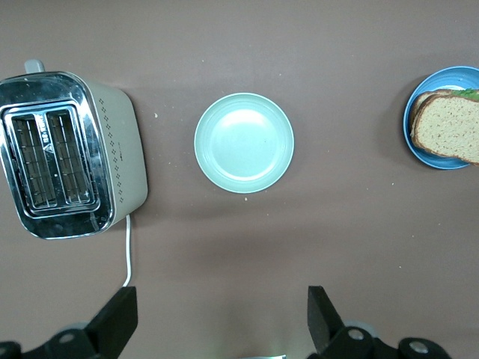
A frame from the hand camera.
> Someone wants to drag the toaster to the blue plate located at (243,136). Do they drag it right or left in the picture?
Right.
> Robot gripper fingers open to 150 mm: is the blue plate located at (243,136) too wide to fit between them?
Yep.
